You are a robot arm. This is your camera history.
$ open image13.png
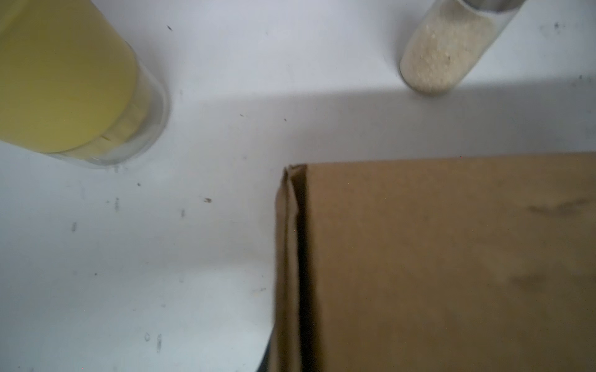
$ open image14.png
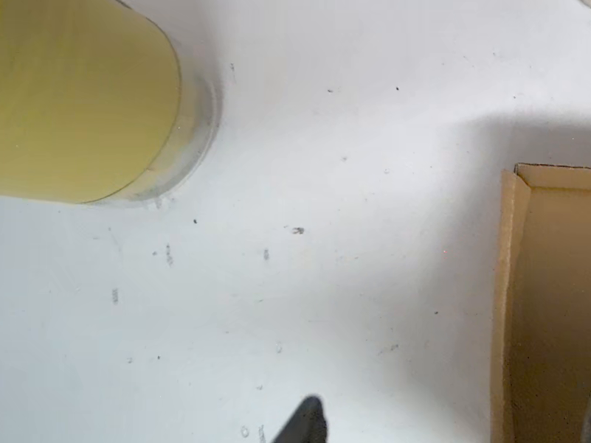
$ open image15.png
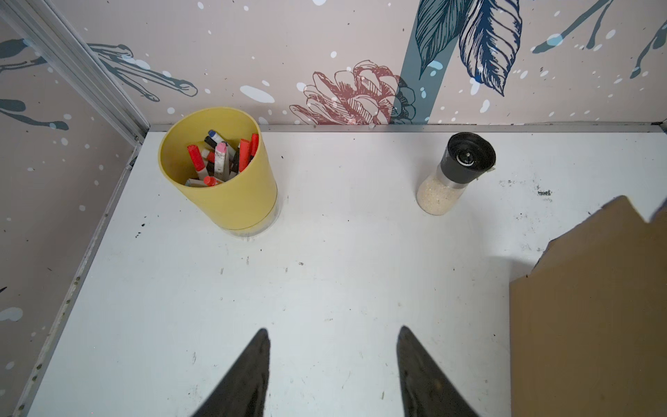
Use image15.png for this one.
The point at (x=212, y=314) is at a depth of 13.2 inches.
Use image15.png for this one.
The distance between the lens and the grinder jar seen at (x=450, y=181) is 13.3 inches.
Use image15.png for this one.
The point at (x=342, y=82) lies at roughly 17.9 inches from the camera.
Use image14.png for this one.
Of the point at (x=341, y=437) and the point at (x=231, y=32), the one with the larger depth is the point at (x=231, y=32).
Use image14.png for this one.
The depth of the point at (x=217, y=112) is 14.0 inches.
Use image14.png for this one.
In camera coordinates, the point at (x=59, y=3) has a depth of 9.2 inches.
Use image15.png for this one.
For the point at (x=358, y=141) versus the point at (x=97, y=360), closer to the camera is the point at (x=97, y=360).
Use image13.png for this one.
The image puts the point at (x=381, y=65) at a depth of 8.8 inches.
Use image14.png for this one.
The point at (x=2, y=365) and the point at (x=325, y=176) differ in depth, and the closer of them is the point at (x=325, y=176).
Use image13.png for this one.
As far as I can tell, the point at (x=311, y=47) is 9.1 inches from the camera.
